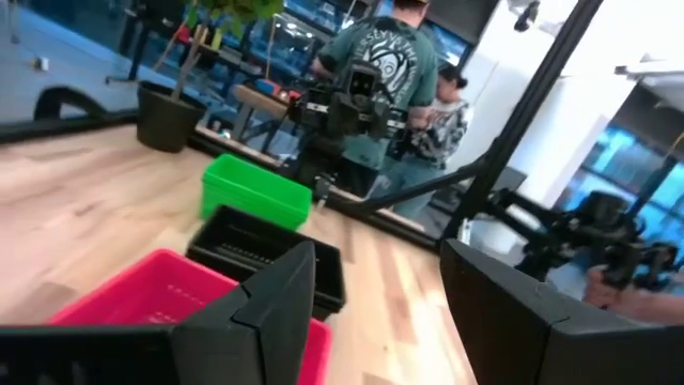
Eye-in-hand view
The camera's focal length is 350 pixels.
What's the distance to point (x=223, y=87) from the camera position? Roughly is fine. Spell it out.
Four hundred fourteen centimetres.
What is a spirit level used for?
A spirit level is used to check whether a surface is horizontal or vertical.
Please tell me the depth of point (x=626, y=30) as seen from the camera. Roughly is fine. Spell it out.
Three hundred thirty-two centimetres.
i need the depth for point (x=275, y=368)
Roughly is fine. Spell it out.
Seven centimetres.
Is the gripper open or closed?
The gripper is open.
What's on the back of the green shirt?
A pale printed graphic with lettering
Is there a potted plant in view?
Yes, there is.
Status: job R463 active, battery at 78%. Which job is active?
The active job is R463.
